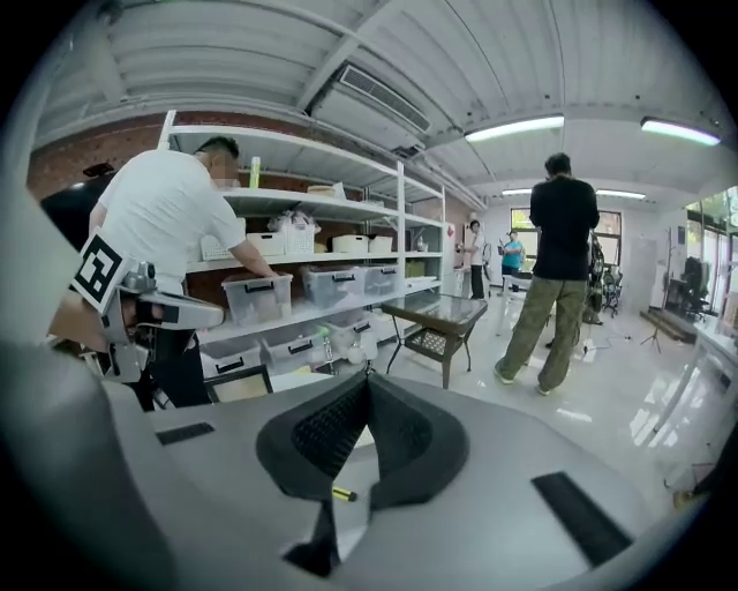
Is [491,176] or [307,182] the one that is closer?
[307,182]

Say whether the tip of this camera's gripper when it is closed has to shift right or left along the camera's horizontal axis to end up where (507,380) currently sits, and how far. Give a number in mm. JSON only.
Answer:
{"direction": "right", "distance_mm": 1199}

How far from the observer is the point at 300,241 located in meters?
1.18

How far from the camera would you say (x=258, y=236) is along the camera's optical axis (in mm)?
951

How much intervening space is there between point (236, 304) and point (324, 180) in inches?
62.50

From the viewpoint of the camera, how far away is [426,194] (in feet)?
7.10

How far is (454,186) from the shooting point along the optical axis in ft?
10.48

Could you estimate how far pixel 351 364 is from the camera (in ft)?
5.19

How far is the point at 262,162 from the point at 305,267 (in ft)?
3.37

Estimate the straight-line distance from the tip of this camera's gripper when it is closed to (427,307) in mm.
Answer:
1142

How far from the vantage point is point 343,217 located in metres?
1.79

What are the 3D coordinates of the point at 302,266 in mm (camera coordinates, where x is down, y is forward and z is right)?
(-276, 1707, -678)

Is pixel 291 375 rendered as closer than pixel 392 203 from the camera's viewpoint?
Yes

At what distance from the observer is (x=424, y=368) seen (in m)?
1.49

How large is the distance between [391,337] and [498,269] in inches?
181.51

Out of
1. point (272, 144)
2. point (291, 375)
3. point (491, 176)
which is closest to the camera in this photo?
point (291, 375)

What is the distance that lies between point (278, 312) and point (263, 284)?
216 millimetres

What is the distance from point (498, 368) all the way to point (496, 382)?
5.10 inches

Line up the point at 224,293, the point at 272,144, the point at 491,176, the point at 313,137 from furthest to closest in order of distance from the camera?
the point at 491,176 → the point at 313,137 → the point at 224,293 → the point at 272,144

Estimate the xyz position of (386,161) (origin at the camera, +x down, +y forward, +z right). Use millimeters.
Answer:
(-2027, 2303, 271)

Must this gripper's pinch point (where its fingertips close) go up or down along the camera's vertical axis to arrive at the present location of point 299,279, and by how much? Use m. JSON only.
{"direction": "up", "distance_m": 0.191}

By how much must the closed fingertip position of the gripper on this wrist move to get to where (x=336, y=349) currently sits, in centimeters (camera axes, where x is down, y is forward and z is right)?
(39.8, 125.1, -25.9)

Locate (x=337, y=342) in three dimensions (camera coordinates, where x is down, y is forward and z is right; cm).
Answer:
(39.4, 135.9, -25.6)

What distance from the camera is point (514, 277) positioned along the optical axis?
1.68 meters

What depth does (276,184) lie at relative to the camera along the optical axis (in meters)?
1.45

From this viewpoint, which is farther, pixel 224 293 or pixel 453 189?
pixel 453 189

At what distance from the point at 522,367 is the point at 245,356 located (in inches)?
91.97
